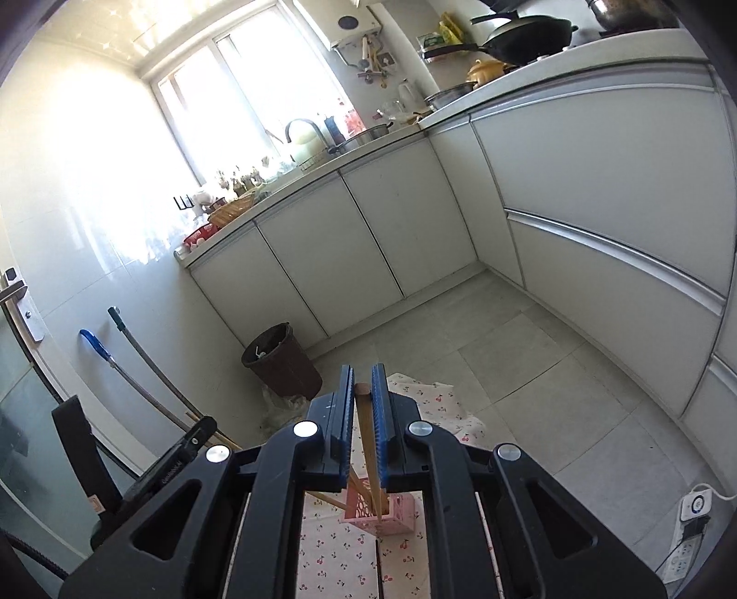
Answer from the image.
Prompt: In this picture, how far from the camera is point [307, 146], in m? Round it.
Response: 1.4 m.

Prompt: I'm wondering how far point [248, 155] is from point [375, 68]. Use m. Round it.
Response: 0.9 m.

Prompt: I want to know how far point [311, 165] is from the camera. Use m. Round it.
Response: 1.4 m.

